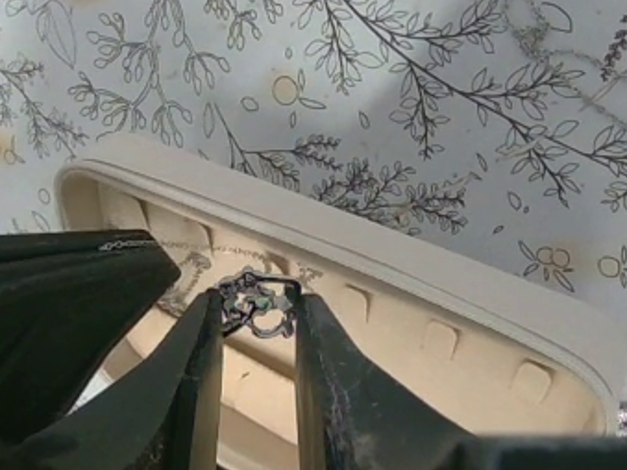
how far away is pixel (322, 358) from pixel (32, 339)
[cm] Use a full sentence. The vector from pixel (32, 339) to pixel (322, 358) has a length of 9.0 cm.
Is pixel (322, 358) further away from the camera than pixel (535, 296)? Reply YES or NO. NO
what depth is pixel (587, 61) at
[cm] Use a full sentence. Measured from the camera, pixel (587, 61) is 19.3 cm away.
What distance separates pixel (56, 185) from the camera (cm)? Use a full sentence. The distance between the lens and pixel (56, 185) is 20.1 cm.
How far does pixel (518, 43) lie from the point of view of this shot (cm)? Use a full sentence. The camera sees pixel (518, 43) at a depth of 19.8 cm.
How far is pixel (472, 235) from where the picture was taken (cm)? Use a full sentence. Pixel (472, 235) sits 21.6 cm from the camera.
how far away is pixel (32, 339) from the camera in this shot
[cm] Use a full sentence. Pixel (32, 339) is at a depth of 16.5 cm.
